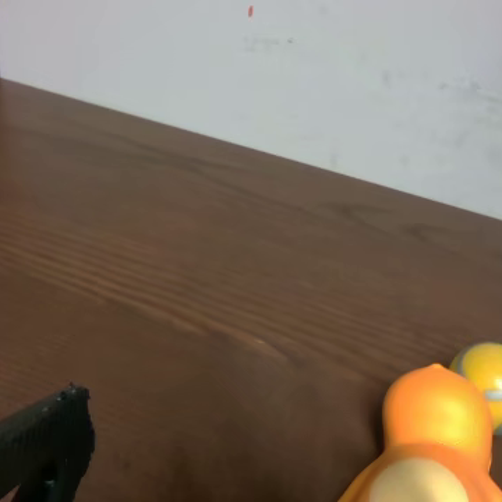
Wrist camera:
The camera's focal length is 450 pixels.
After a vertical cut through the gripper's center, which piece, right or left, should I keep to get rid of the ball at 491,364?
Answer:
left
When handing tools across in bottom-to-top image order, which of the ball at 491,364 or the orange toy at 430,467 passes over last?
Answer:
the ball
